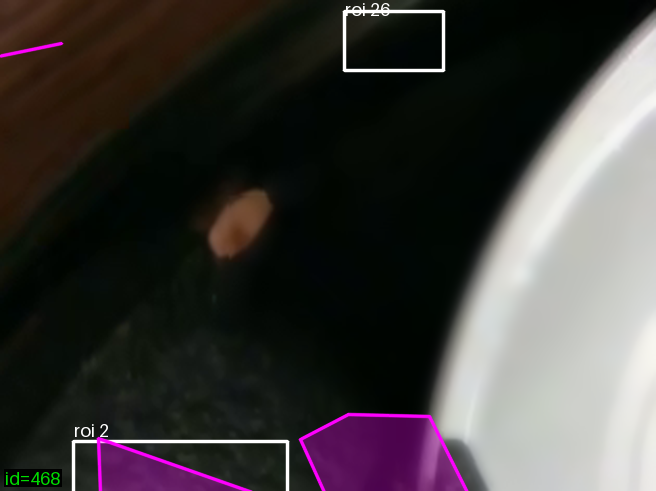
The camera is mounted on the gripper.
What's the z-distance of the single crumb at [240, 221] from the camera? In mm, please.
approximately 97 millimeters

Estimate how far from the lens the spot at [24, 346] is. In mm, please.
approximately 96 millimeters

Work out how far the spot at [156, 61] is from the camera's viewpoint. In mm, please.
approximately 97 millimeters

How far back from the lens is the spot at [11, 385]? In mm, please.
approximately 97 millimeters

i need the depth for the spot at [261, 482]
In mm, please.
approximately 103 millimeters

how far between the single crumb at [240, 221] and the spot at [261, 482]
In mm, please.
approximately 39 millimeters

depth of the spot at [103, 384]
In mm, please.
approximately 100 millimeters

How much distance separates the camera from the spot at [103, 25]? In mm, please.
approximately 96 millimeters

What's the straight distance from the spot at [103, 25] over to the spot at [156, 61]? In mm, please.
approximately 8 millimeters

